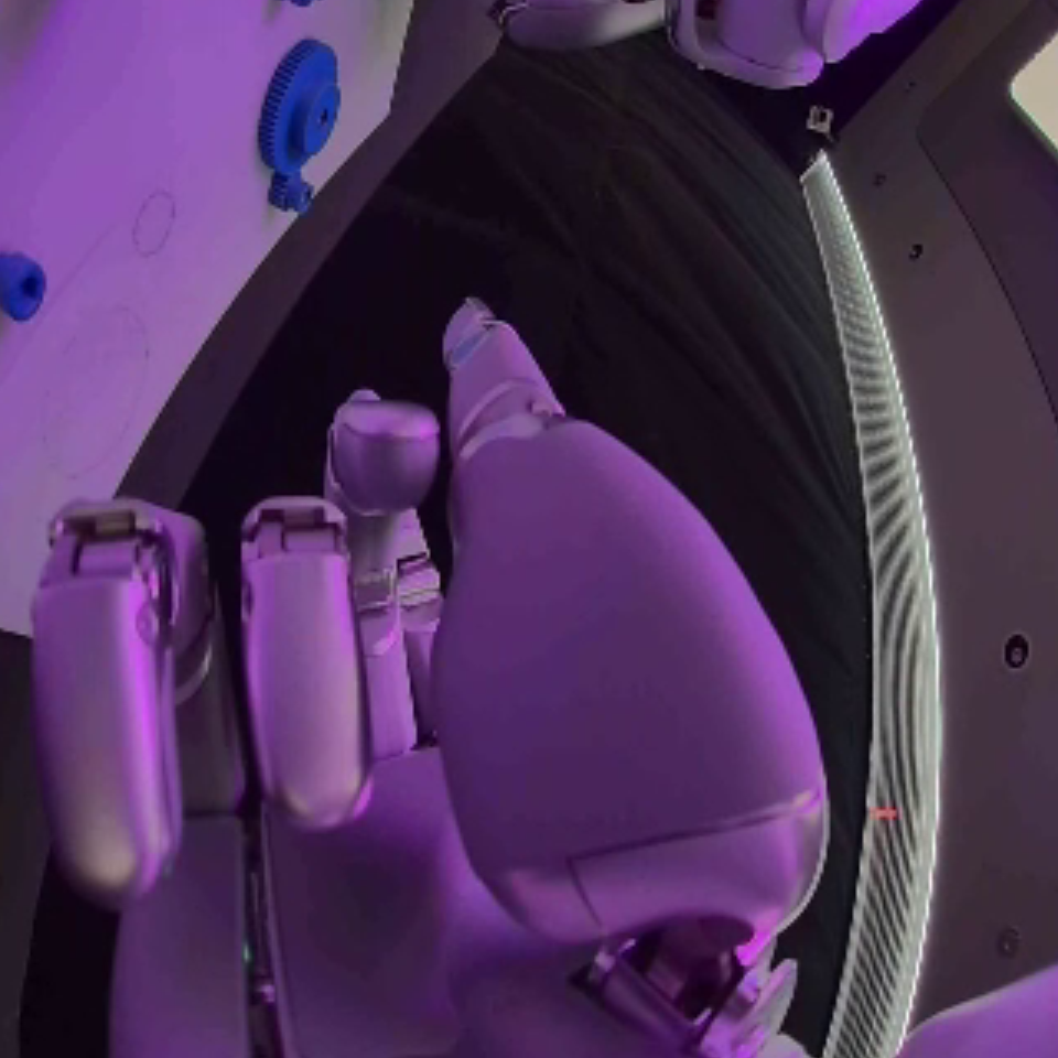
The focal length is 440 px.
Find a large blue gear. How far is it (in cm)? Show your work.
Location: (302, 94)
Edge pixels: (284, 174), (318, 40)
Size in pixels = √((318 - 284)² + (174 - 40)²) = 138 px
Physical size ≈ 5.9 cm
Depth = focal length × physical size / size in pixels = 440 × 5.9 / 138 = 18.8 cm
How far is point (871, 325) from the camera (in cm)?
143.9
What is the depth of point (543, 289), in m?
0.798
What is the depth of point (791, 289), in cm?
144.4
